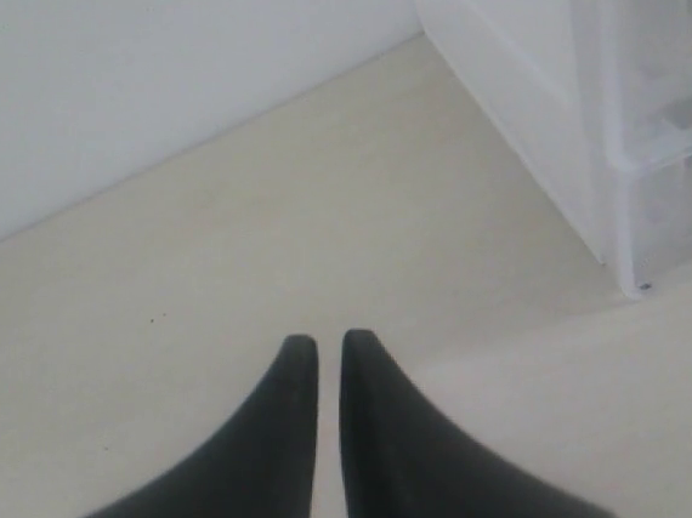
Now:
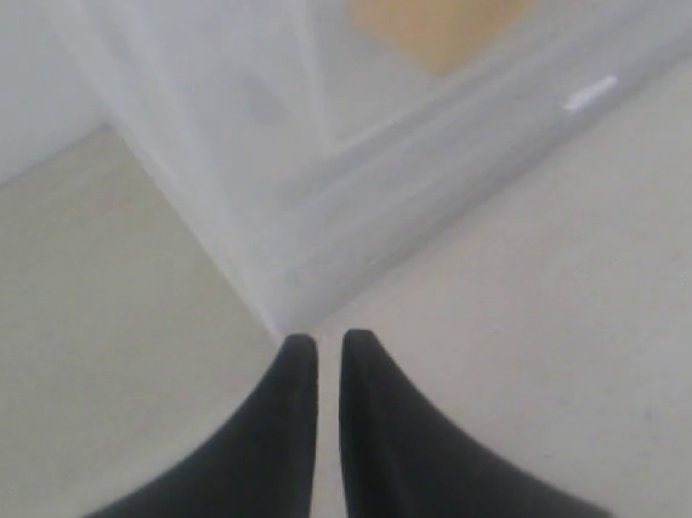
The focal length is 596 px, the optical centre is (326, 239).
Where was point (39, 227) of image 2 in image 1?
[355, 130]
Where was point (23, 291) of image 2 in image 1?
[340, 188]
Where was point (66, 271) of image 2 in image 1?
[379, 175]
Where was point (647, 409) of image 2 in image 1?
out of view
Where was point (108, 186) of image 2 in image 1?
[424, 98]
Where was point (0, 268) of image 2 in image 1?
[319, 164]
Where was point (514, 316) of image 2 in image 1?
out of view
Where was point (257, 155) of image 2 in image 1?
[680, 64]
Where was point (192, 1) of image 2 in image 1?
out of view
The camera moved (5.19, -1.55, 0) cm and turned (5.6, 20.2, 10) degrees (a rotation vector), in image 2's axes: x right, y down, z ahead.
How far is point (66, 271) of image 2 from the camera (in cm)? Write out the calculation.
Match in image 1: (379, 175)
Lens distortion: small
Corrected for the turn = (379, 175) rotated by (-5.6, -20.2, -10) degrees = (159, 243)
Parallax in x = 159 - 66 = 93 px
Pixels from centre = 159 - 326 = -167 px
Depth = (focal length × move right - pixels from centre × move ahead) / parallax = (596 × 5.19 - (-167) × 0) / 93 = (3093.24 - 0) / 93 = 3093.24 / 93 = 33.3 cm
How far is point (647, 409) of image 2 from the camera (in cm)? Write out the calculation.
Match in image 1: out of view, so can't triangulate
Estimated depth ≈ 21.7 cm
